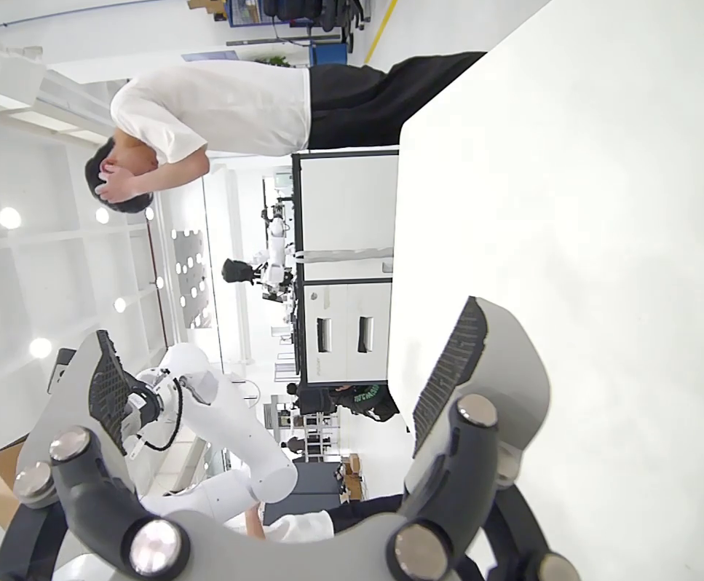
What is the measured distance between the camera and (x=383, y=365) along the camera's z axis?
1172 mm

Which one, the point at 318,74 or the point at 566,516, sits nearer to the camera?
the point at 566,516

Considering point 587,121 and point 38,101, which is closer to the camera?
point 587,121

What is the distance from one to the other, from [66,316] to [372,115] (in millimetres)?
7655

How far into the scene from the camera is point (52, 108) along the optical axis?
565.1 cm

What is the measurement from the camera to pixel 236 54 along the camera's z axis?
564.9cm

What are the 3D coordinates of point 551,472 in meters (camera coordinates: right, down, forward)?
(0.172, 0.159, 0.313)

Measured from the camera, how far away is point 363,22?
12.905 feet

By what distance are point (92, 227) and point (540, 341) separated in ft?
27.849

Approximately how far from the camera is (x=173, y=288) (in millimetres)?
7106

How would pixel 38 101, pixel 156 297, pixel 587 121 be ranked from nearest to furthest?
1. pixel 587 121
2. pixel 38 101
3. pixel 156 297

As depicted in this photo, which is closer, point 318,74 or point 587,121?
point 587,121

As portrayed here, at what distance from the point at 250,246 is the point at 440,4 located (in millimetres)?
5798

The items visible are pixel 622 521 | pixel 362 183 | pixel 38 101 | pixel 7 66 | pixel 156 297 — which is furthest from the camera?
pixel 156 297

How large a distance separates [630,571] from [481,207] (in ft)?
1.170

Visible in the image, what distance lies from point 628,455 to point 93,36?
23.479 feet

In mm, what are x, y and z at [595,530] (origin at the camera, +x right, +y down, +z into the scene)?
(181, 177, 260)

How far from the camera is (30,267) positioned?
5.534 metres

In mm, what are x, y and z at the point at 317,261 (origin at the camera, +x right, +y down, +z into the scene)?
(-111, -78, 1015)

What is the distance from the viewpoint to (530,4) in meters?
1.356

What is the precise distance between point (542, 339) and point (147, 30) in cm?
684.5

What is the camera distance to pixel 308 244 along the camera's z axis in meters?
0.997

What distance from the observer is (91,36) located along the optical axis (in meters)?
4.677
